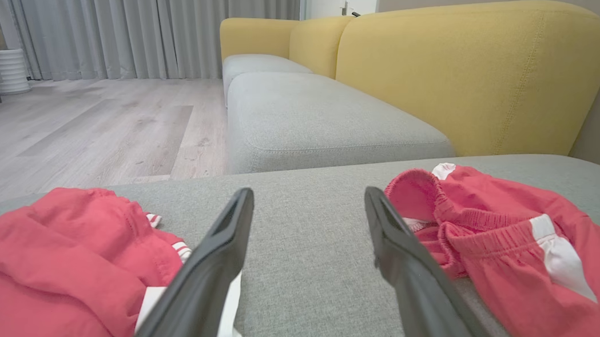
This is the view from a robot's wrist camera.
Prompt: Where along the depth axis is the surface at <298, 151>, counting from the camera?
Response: 615 mm

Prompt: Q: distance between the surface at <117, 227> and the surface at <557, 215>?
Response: 388 mm

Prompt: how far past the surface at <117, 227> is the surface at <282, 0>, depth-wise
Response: 3022 mm

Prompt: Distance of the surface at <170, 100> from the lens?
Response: 2308 mm

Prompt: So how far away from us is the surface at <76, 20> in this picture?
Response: 2827 mm

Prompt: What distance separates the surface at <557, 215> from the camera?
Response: 244 mm

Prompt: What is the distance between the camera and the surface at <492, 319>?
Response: 192 mm

